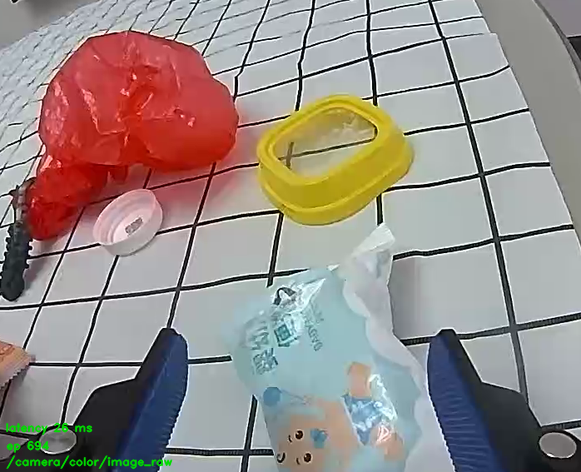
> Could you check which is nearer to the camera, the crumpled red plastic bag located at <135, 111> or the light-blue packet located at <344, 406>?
The light-blue packet
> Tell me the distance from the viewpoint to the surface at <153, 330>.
22.0 centimeters
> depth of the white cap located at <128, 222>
27.4 centimeters
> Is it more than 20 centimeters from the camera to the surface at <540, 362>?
No
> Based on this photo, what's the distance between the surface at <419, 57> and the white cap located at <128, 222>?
19.6 centimeters
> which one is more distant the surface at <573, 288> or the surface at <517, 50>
The surface at <517, 50>
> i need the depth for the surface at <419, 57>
29.0 centimeters
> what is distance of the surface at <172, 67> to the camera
24.4 centimeters
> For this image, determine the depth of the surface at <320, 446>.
12.7 centimeters
